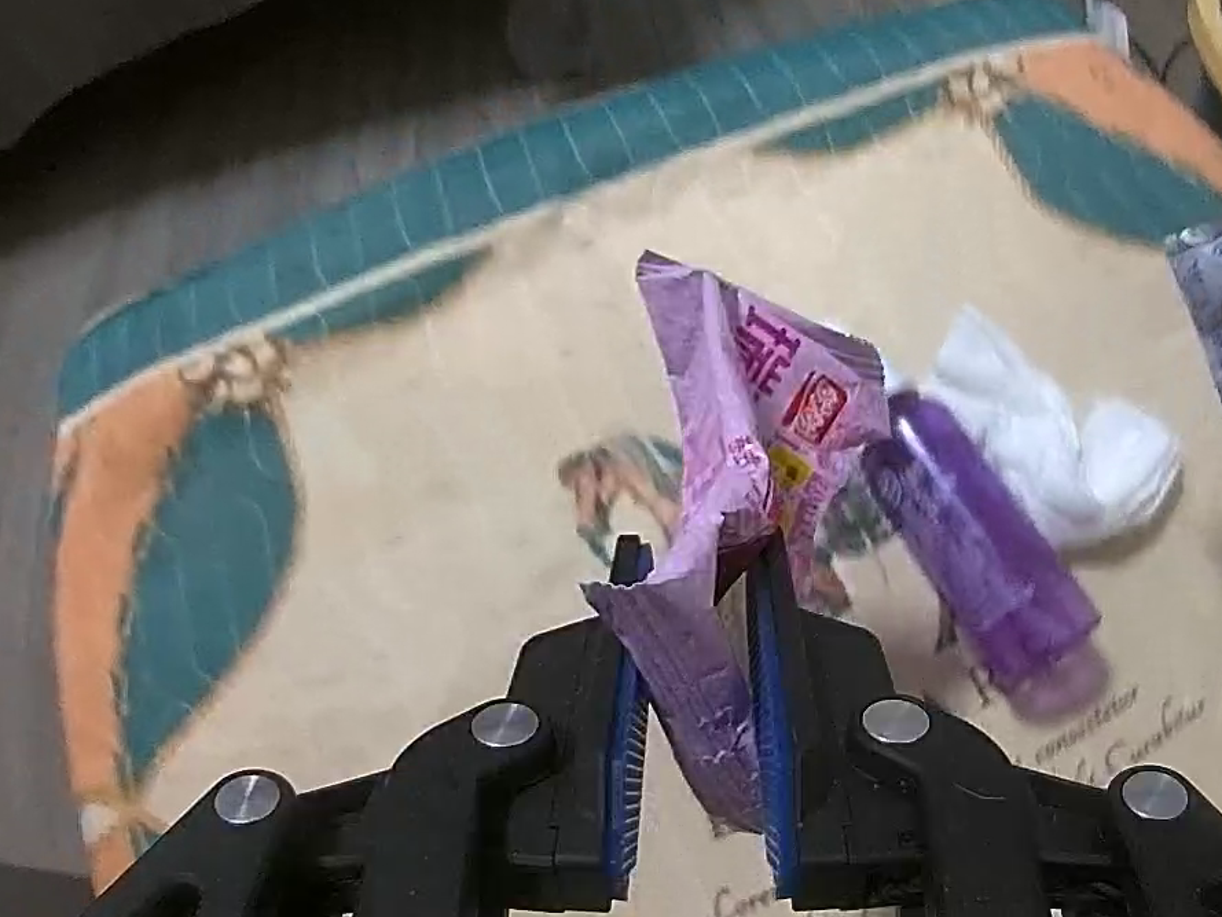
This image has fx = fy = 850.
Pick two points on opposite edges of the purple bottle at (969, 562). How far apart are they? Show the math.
Physical span ≈ 3.2 cm
Edge pixels: (934, 588), (1030, 520)
Span in pixels = √((1030 − 934)² + (588 − 520)²) = 118 px
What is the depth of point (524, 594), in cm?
24.3
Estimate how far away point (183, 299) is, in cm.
30.4
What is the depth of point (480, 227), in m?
0.313
